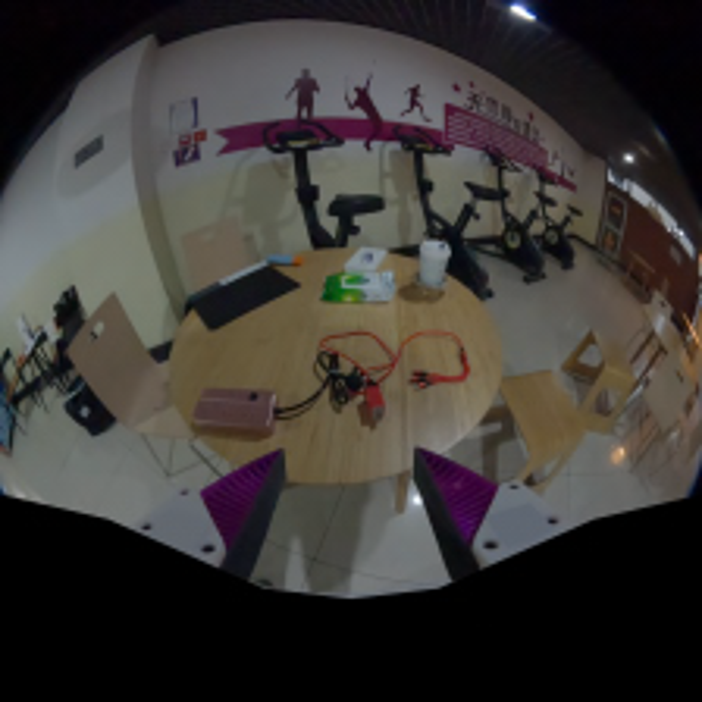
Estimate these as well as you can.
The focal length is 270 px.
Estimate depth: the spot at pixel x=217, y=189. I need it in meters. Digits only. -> 1.653
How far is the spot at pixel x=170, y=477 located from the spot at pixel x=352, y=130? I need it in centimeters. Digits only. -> 282.1
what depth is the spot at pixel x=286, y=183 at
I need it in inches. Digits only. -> 74.3
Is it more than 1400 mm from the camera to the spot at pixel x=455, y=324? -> No.
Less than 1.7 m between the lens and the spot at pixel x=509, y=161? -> No.
